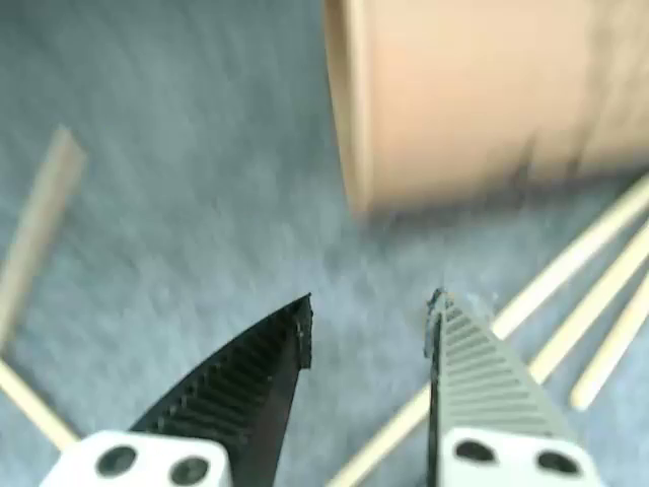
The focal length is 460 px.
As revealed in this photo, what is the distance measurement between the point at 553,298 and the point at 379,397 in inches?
2.50

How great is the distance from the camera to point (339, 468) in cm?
15.5

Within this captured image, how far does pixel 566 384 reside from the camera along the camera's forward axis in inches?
5.73

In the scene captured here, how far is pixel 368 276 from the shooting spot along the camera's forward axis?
5.88 inches

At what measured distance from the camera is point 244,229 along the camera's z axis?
15.3 centimetres

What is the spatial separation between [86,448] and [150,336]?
8.8cm

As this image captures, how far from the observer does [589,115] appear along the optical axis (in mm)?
139

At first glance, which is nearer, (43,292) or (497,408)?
(497,408)

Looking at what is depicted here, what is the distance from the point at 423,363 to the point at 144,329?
0.314 ft

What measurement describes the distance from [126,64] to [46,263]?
0.074m

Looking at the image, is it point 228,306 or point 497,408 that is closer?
point 497,408

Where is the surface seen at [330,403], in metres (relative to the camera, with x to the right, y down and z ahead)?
(0.002, 0.053, 0.154)

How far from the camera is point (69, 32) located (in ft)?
0.512

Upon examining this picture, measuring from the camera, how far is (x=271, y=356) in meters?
0.108

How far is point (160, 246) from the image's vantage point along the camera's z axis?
0.157 metres

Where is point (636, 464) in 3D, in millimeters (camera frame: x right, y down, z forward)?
(100, 70, 145)

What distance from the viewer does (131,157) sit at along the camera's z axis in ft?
0.511

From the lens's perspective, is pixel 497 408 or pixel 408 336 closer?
pixel 497 408

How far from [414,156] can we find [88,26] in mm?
118

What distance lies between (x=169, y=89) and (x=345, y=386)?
0.115 m

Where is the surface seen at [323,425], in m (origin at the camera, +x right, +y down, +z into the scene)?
(0.000, 0.061, 0.155)
